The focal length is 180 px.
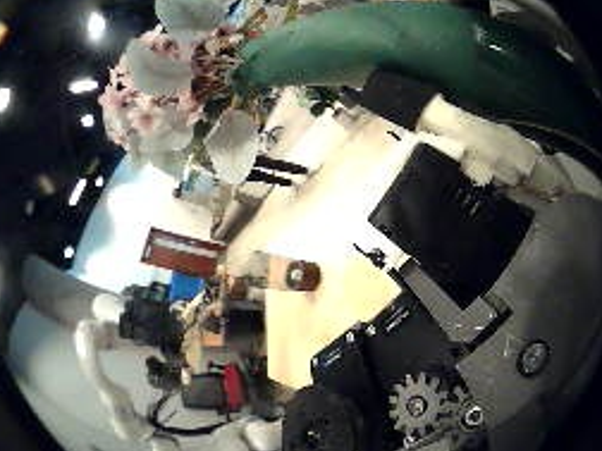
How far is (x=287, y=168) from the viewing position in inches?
83.50

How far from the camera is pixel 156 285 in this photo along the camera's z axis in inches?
106.08

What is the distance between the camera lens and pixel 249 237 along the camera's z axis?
340.5 cm

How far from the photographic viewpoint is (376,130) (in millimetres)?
1557

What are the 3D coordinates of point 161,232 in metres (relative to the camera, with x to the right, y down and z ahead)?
(-3.221, 0.195, 3.503)

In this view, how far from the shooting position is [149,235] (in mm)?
3319

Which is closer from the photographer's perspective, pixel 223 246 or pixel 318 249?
pixel 318 249

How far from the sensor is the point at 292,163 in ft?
7.068

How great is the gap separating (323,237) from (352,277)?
0.211 m

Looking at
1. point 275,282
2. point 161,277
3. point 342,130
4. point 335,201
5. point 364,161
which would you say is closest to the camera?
point 275,282

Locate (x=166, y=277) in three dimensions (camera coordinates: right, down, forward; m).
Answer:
(-2.741, 1.098, 3.060)

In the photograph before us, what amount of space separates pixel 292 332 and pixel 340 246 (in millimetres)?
424

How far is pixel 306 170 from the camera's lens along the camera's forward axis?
2.248m

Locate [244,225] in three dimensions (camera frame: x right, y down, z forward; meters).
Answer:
(-1.220, 0.005, 3.819)

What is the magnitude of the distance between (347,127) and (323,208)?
5.414 ft

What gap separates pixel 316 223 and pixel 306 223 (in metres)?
0.069

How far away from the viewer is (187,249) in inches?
149.76

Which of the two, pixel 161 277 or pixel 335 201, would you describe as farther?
pixel 161 277

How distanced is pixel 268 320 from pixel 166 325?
67.6 centimetres

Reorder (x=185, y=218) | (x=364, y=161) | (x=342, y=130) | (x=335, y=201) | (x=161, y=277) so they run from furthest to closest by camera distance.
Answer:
(x=185, y=218) > (x=161, y=277) > (x=342, y=130) > (x=364, y=161) > (x=335, y=201)

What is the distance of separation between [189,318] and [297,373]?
0.547 metres

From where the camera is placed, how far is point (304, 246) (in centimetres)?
79.1
